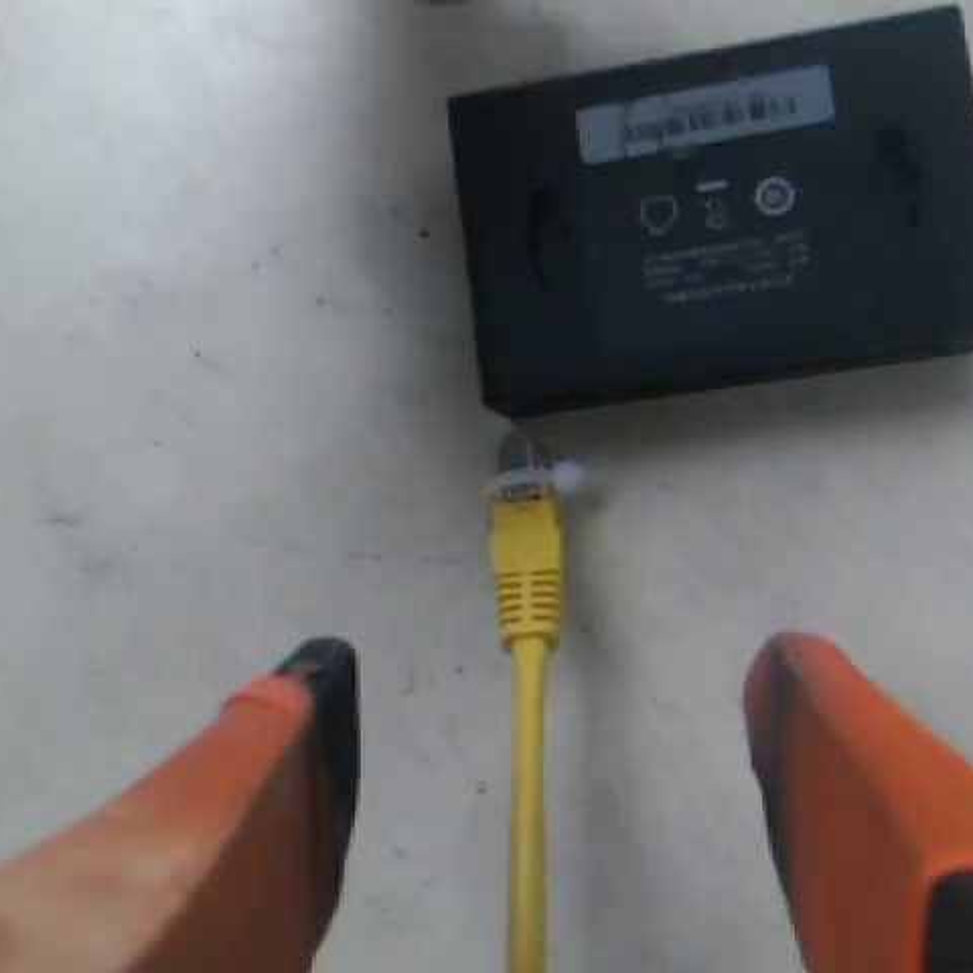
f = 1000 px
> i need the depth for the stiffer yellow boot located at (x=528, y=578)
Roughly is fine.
16 cm.
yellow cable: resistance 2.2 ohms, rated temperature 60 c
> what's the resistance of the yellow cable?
the yellow cable's resistance is 2.2 ohms.
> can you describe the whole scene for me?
a yellow network-style cable lies on a pale, scuffed surface with its plug end pointing up toward a flat black box. the box has a light label and some printed symbols on it. two orange and black gripper fingers reach in from the bottom, one on each side of the cable.
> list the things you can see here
black box, yellow cable, two orange gripper fingers
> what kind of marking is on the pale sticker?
it has a barcode-like row of dark lines printed on it.
